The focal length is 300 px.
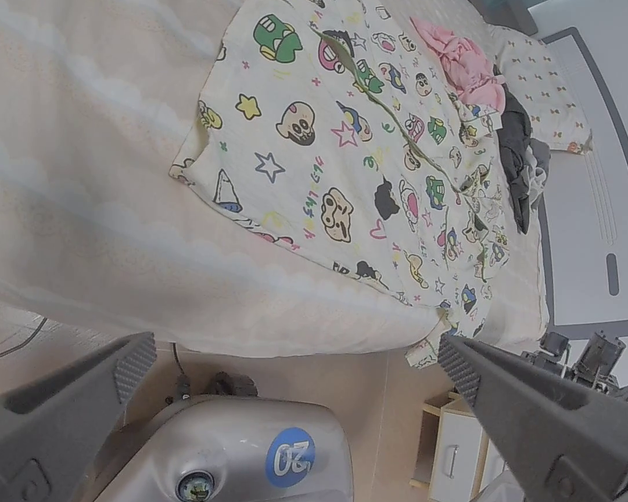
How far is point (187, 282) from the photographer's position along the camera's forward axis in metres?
0.185

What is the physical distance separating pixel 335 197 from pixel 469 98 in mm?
484

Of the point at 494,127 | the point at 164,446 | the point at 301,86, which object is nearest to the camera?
the point at 301,86

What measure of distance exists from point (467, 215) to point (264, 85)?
1.236ft

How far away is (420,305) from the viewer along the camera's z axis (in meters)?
0.357

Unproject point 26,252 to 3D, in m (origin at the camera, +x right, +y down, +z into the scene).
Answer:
(-0.154, 0.008, 0.122)

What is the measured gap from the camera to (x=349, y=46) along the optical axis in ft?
0.954

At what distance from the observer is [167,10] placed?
0.542 feet

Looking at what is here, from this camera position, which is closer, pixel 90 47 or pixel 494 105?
pixel 90 47

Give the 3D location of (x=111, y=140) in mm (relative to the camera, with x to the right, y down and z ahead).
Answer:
(-121, -62, 147)

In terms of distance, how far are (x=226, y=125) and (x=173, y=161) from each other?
0.160 feet

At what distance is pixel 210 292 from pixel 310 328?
106mm

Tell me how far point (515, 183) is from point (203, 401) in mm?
876

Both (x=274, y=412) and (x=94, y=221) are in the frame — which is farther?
(x=274, y=412)

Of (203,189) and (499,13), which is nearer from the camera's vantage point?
(203,189)

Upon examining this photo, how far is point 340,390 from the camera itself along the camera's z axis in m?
0.872

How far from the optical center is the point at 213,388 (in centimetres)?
59.0

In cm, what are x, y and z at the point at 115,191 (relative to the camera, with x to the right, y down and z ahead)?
(-11.4, -3.1, 14.9)

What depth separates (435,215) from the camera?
0.398 meters

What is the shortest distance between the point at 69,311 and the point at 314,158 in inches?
8.74

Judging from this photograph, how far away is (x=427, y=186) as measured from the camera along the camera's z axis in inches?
15.46

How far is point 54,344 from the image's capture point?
16.60 inches

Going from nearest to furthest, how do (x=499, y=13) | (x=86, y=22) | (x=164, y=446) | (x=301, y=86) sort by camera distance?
(x=86, y=22)
(x=301, y=86)
(x=164, y=446)
(x=499, y=13)
